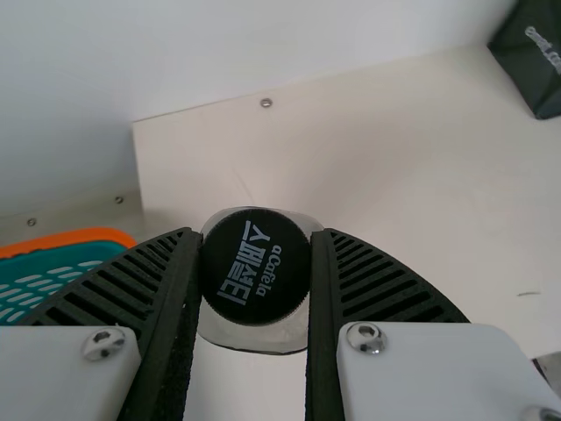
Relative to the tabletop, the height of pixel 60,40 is 127 mm.
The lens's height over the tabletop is 359 mm.
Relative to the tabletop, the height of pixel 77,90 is 68 mm.
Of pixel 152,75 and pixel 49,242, pixel 49,242 is lower.
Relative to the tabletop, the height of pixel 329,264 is 257 mm.
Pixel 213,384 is 0 mm above the tabletop.
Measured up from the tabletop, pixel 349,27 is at 68 mm.
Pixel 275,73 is 26 mm above the tabletop.
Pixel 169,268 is 260 mm above the tabletop.
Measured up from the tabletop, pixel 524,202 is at 0 mm.
